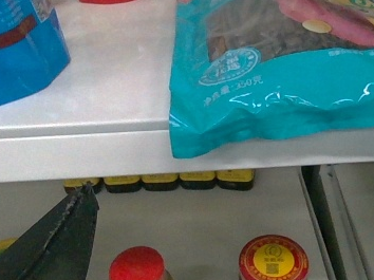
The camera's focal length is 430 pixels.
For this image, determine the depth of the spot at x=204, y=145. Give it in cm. Relative to the camera, the spot at x=204, y=145 sits at a depth of 24.7 cm.
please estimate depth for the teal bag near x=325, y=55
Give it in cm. Looking through the camera, the teal bag near x=325, y=55 is about 25.2 cm away.
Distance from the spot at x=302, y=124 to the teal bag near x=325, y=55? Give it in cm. Taking depth into account, the teal bag near x=325, y=55 and the spot at x=302, y=124 are 4.8 cm apart.
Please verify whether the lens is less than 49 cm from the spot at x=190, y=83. yes
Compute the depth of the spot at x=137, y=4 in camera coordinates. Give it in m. The z-distance from the camera to the spot at x=137, y=4 is 0.508 m.
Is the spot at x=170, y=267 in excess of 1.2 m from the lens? no
